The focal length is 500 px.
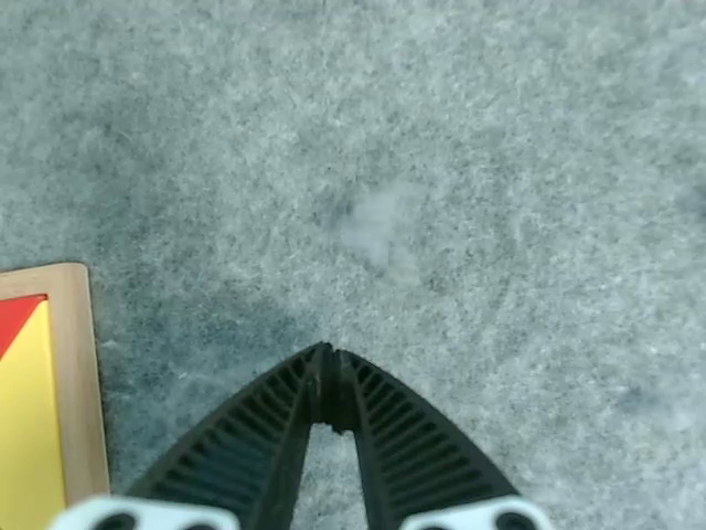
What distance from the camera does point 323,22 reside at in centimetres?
16.8

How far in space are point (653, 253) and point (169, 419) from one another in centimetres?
16.1

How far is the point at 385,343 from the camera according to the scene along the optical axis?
0.157m

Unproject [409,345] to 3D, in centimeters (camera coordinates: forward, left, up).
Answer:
(15.6, -1.4, -2.5)

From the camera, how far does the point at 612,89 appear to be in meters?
0.152

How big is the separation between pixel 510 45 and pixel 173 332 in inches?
5.67

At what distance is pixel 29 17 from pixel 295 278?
0.474ft

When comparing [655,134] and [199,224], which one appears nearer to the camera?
[655,134]

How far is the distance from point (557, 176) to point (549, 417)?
0.073 meters

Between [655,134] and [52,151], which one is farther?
[52,151]

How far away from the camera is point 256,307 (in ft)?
0.539

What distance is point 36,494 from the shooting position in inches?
6.40

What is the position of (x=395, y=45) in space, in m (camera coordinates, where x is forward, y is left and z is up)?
(0.163, -0.010, 0.072)

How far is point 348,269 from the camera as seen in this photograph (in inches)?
6.32

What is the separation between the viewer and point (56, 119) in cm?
18.1

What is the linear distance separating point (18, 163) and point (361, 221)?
0.425 feet

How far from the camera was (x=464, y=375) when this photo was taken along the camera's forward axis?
0.502ft

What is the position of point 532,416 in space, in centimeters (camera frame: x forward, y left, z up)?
(14.9, -5.0, -4.5)

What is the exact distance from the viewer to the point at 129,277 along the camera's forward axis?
6.78 inches

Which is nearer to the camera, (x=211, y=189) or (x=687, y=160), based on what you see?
(x=687, y=160)
